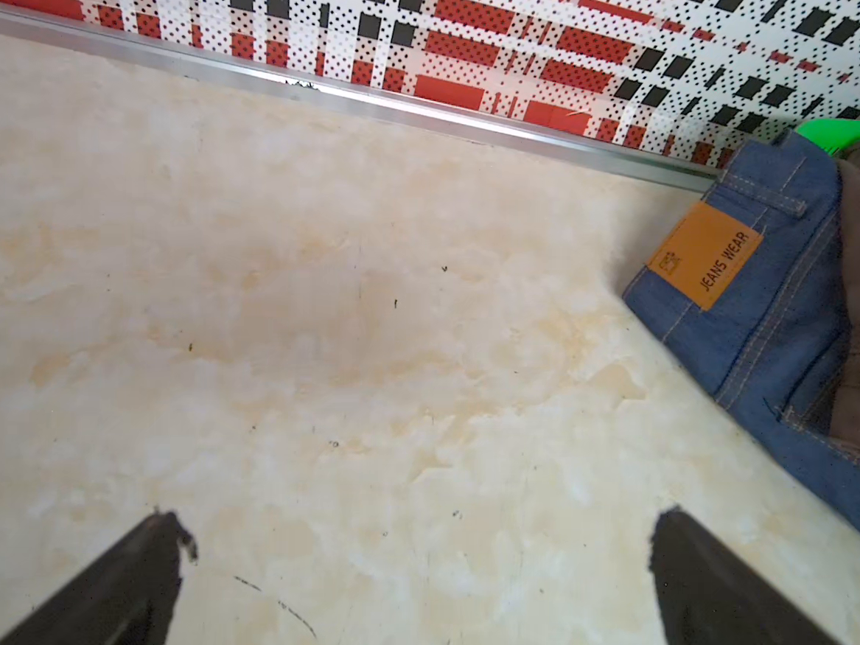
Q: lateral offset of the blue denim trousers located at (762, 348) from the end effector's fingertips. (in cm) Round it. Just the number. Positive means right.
+24
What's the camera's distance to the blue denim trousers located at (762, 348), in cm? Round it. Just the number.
34
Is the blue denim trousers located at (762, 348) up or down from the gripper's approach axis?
down
